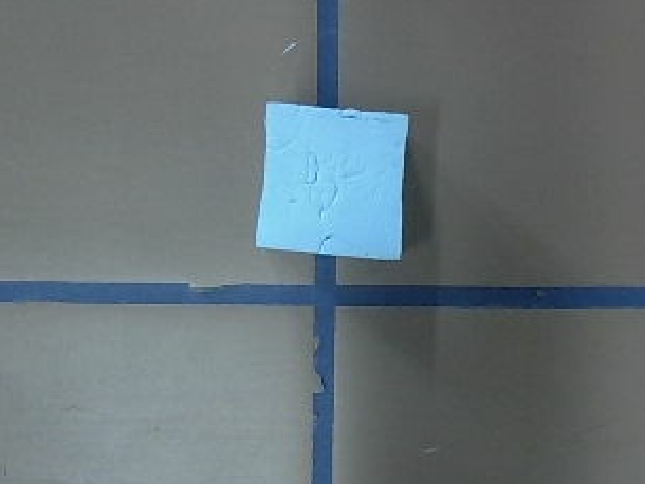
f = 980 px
> How far off is the spot at pixel (352, 244) from the spot at pixel (415, 208) (cm)? No need to be exact.
about 7 centimeters
> Estimate how far from the lens the spot at pixel (510, 7) is. In cm, please. No need to be exact.
about 46 centimeters
> Estimate the camera's range to the spot at pixel (394, 98). In cm, please. No need to be exact.
about 46 centimeters
> Would you say the spot at pixel (352, 244) sits under 90 centimeters away from the camera?
yes
> What distance is the spot at pixel (415, 208) from the camera at (cm)? No need to be exact.
about 46 centimeters
> Under 31 centimeters from the camera, the spot at pixel (643, 326)?
no
> I'd like the distance from the camera to the spot at pixel (402, 96). In cm, please. No need to be exact.
about 46 centimeters
